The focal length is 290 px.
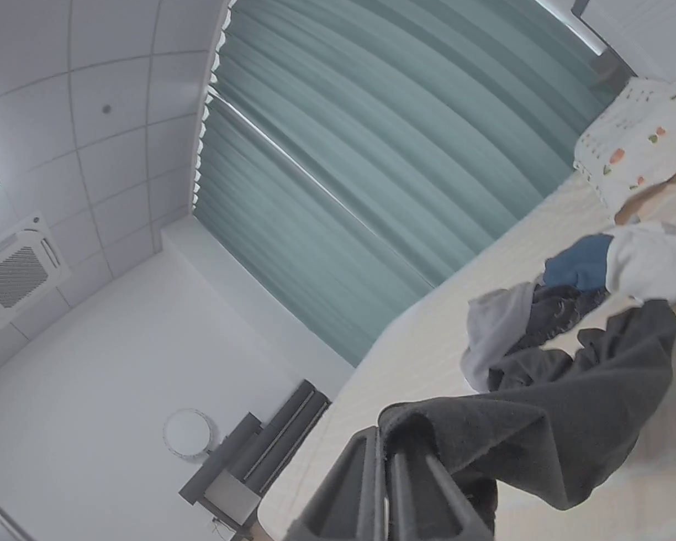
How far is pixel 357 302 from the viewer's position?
256.4 centimetres

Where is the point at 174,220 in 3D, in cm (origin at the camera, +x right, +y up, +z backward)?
(-198.2, 60.7, -325.0)

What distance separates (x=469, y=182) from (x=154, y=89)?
2.392 m

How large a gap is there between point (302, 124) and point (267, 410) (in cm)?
275.1

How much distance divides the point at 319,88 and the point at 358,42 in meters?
0.398

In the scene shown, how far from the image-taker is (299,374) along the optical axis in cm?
296.0

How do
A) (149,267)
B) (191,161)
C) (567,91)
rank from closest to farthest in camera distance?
(567,91) → (191,161) → (149,267)

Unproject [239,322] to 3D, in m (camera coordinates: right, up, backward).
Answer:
(-1.090, -0.560, -3.073)

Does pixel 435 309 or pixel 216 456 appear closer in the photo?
pixel 435 309

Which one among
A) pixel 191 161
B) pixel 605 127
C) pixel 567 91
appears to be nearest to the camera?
pixel 605 127

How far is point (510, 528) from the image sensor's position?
23.4 cm

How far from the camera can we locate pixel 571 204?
0.744 m

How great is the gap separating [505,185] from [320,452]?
161.8 centimetres

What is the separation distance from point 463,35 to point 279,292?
283.4 centimetres

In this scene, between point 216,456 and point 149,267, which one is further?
point 149,267

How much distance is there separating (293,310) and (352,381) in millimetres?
1758

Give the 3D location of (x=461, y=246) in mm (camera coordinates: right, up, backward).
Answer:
(788, 157, -1723)

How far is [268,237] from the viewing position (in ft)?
9.173

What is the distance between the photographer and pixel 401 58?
52.73 inches

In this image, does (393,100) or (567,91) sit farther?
(393,100)

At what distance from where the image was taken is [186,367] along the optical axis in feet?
9.241

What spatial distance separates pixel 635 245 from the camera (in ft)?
0.872

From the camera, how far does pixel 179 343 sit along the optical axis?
291.8cm
